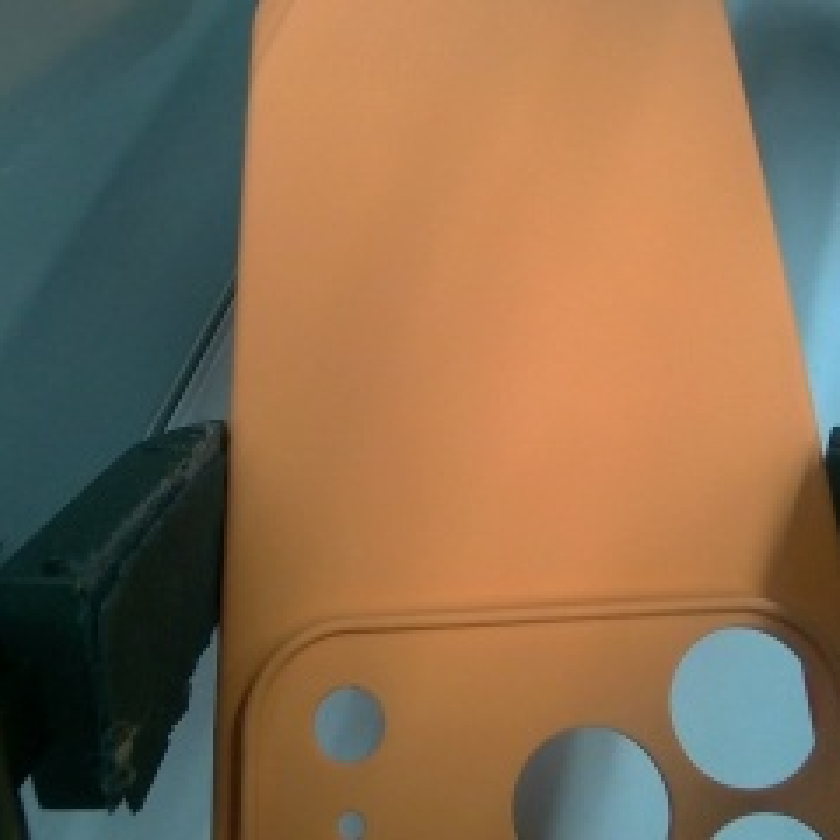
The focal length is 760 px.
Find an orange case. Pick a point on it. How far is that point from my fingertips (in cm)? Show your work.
Where the fingertips would meet: pixel (523, 470), depth ≈ 11.4 cm
Orange case: pixel (533, 491), depth ≈ 8.3 cm
Forward = object depth − fingertip depth = 8.3 − 11.4 = -3.1 cm
Right of the fingertips ≈ -0.1 cm
Down from the fingertips ≈ 0.0 cm
Distance = √(forward² + right² + down²) = √((-3.1)² + (-0.1)² + 0.0²) = 3.1 cm
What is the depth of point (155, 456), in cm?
8.0
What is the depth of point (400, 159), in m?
0.099
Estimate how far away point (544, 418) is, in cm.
8.6
